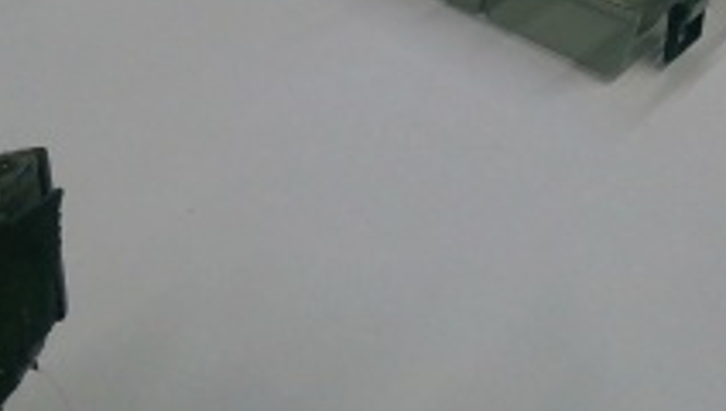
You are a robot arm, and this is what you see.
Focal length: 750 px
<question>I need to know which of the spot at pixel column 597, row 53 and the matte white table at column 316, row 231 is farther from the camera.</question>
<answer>spot at pixel column 597, row 53</answer>
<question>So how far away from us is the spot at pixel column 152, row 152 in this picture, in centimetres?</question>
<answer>25</answer>
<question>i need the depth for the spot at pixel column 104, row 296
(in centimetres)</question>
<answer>21</answer>
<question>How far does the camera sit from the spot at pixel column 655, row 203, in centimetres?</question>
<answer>24</answer>
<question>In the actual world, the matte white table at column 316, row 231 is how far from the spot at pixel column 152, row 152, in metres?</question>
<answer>0.06</answer>
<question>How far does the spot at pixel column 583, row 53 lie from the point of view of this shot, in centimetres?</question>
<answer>29</answer>
